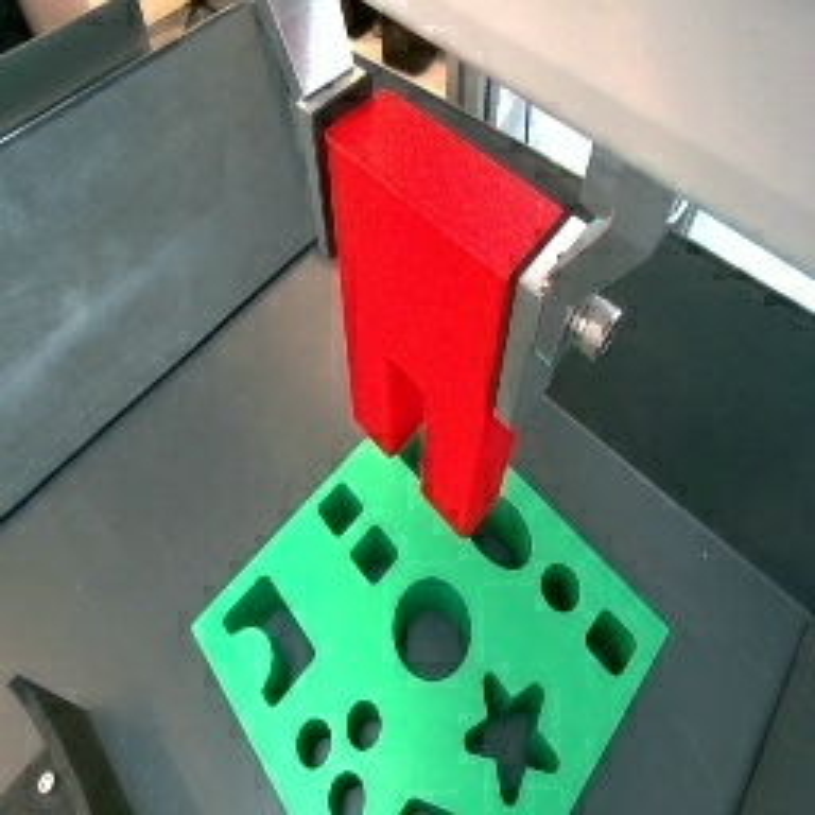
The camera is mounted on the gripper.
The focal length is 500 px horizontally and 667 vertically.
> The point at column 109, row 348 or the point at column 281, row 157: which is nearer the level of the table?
The point at column 109, row 348
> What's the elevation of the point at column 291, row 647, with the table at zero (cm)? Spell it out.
Zero centimetres
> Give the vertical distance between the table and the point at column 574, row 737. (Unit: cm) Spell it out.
Five centimetres
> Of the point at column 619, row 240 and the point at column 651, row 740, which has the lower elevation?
The point at column 651, row 740
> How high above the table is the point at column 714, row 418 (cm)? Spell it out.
Eight centimetres
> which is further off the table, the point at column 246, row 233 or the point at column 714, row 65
The point at column 714, row 65
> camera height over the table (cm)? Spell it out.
Thirty-eight centimetres
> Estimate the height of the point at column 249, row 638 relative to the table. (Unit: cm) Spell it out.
Five centimetres
